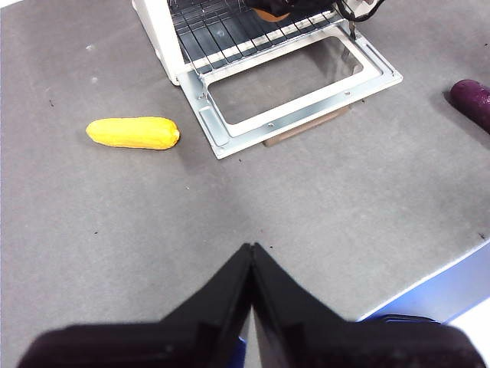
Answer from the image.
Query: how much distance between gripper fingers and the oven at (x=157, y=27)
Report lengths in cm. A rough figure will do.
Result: 40 cm.
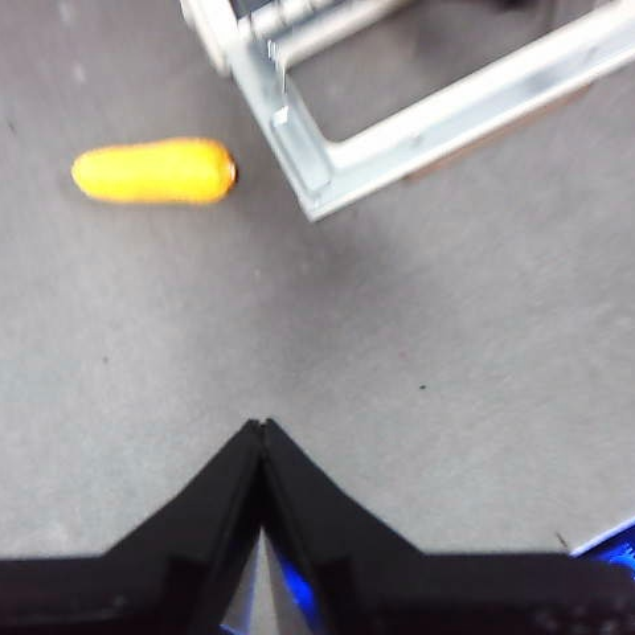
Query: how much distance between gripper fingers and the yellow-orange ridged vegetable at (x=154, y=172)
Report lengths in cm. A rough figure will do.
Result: 37 cm.
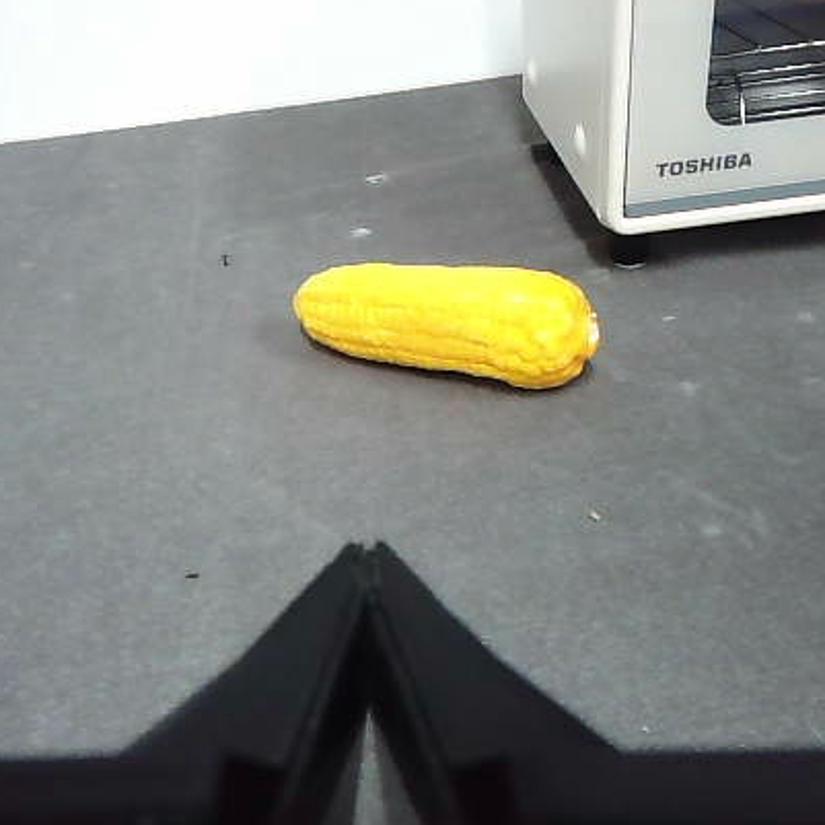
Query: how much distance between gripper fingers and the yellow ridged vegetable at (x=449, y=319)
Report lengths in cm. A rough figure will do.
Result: 25 cm.
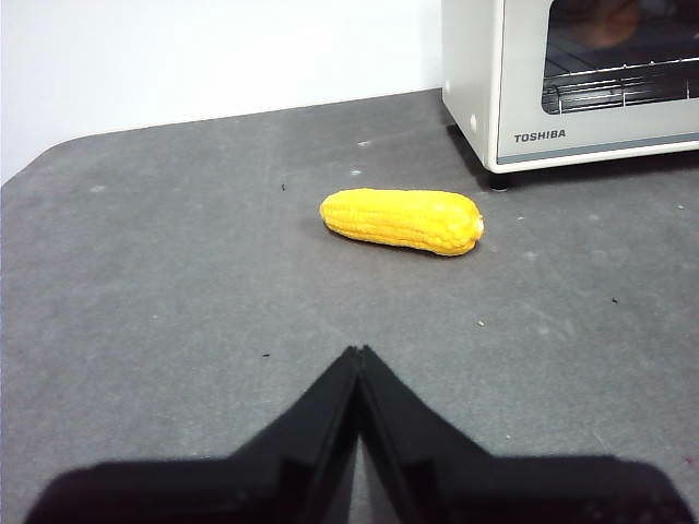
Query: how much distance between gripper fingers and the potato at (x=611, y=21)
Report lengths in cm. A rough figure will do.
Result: 36 cm.
